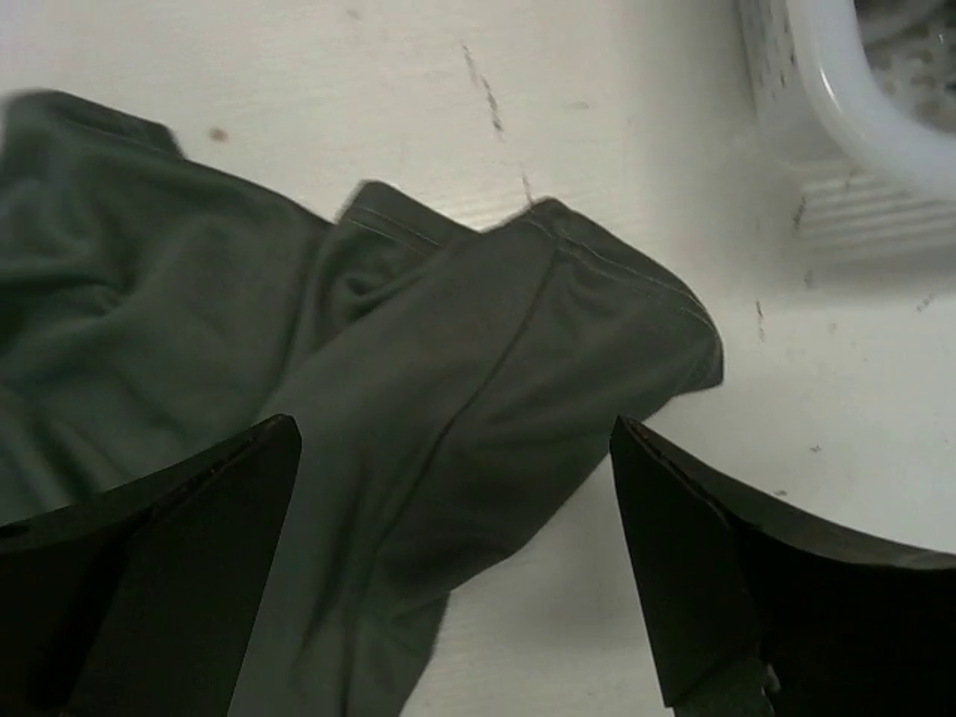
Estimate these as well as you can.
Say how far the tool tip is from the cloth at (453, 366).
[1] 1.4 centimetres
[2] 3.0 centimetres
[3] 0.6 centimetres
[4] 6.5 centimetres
4
